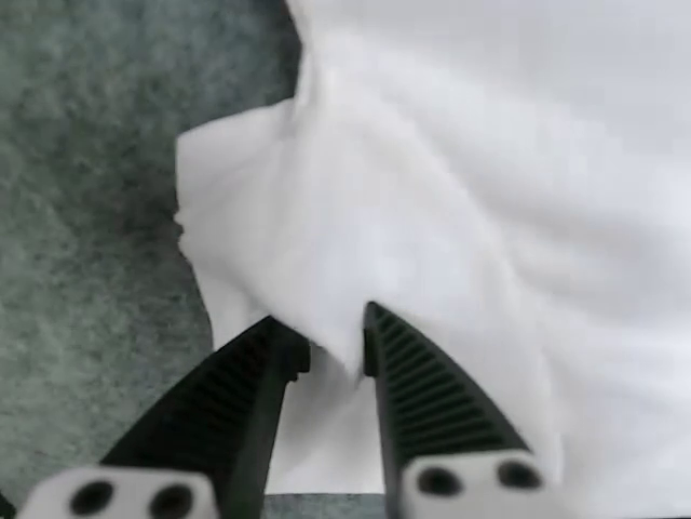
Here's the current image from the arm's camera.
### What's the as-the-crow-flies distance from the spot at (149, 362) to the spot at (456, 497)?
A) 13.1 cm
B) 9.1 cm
B

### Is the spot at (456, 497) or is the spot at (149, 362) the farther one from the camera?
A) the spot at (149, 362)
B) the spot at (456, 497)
A

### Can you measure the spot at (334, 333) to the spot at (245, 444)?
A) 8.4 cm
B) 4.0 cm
B

